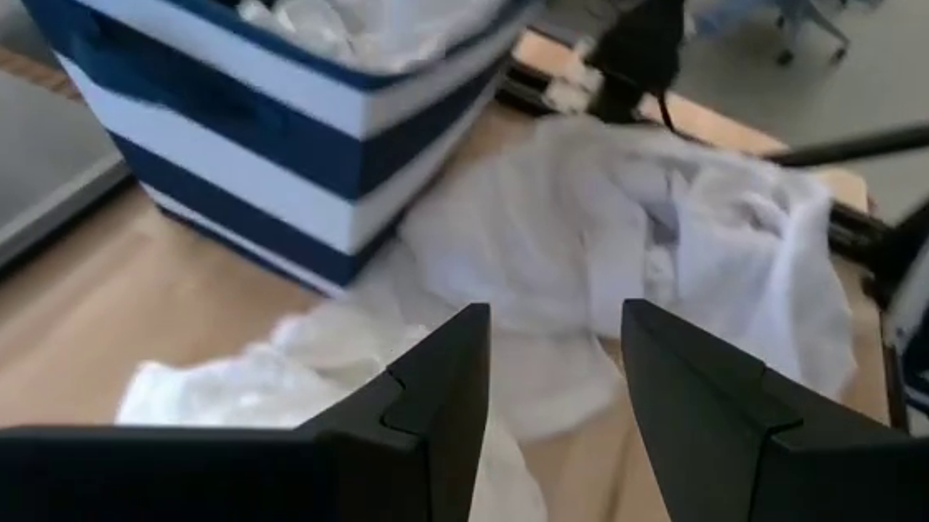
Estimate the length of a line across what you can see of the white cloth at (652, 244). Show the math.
True span ≈ 40.0 cm
Opposite edges: (424, 198), (839, 283)
Span in the image = √((839 - 424)² + (283 - 198)²) = 424 px
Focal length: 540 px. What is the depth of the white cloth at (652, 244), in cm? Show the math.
Depth = focal length · true span / span in the image = 540 · 40.0 / 424 = 50.9 cm
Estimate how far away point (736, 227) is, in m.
0.495
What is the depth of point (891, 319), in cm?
56.7
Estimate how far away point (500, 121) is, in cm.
66.0
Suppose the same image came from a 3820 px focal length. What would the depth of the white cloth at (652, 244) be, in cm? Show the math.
Depth = focal length · true span / span in the image = 3820 · 40.0 / 424 = 360.4 cm
